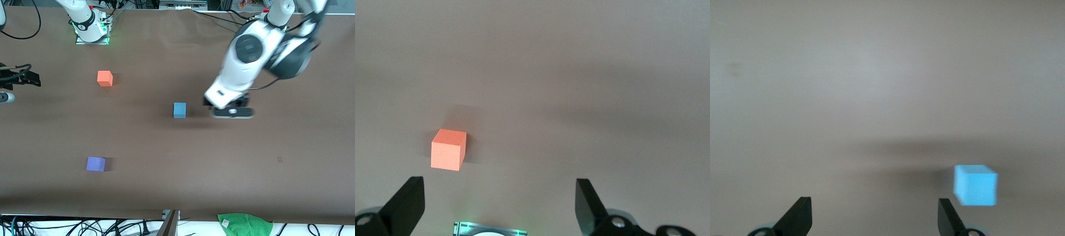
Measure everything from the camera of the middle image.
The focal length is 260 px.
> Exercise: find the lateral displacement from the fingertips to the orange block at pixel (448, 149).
left 13.1 centimeters
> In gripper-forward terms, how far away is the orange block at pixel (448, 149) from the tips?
~35.7 centimeters
